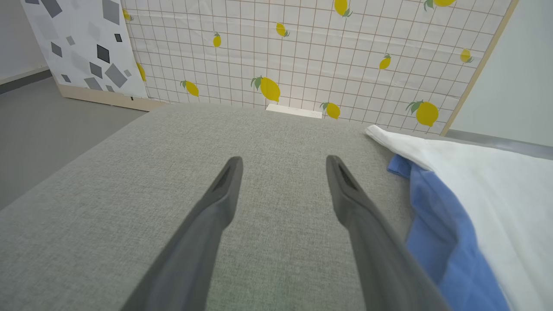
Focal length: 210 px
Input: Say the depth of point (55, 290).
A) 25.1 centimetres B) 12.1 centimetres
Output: B
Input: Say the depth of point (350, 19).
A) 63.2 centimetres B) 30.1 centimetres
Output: A
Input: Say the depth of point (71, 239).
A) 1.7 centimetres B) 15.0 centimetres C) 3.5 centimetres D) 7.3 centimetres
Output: B
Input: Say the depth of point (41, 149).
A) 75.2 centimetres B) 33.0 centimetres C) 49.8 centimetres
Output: A
